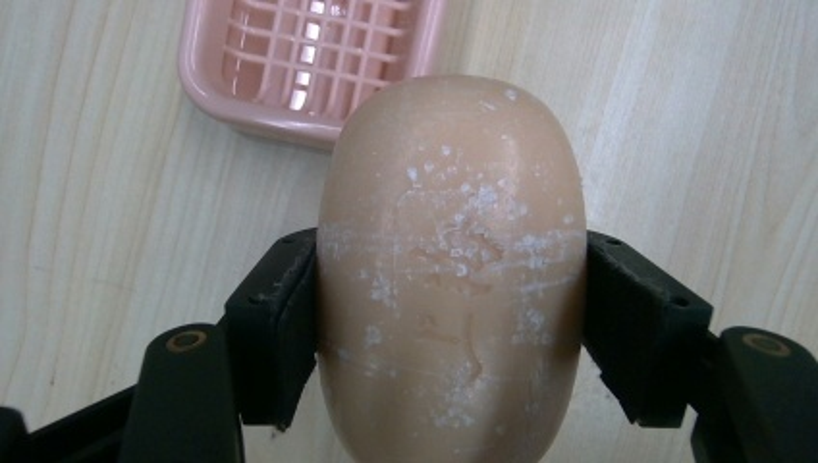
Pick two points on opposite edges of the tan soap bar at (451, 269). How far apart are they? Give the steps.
Real size ≈ 5.2 cm
Edge pixels: (319, 269), (585, 269)
Apparent size = 585 − 319 = 266 px
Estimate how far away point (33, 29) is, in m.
0.17
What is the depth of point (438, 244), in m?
0.07
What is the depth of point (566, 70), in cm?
16.7
